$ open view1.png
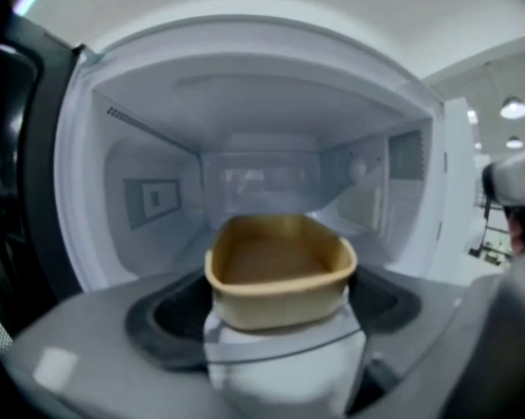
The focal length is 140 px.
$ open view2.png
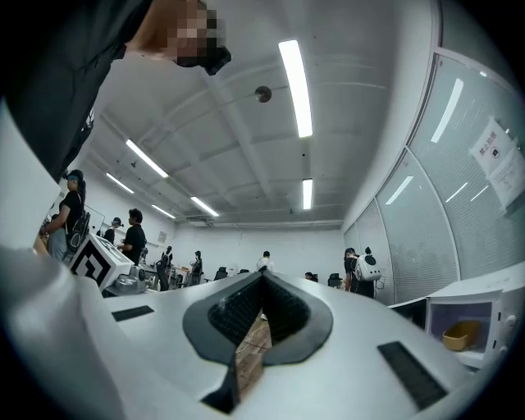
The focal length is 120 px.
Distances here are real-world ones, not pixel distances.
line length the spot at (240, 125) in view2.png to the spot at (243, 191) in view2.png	226.3 centimeters
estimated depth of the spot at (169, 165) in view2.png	322.4 centimeters
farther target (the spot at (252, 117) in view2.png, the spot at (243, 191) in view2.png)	the spot at (243, 191) in view2.png
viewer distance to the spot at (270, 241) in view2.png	421.2 centimeters
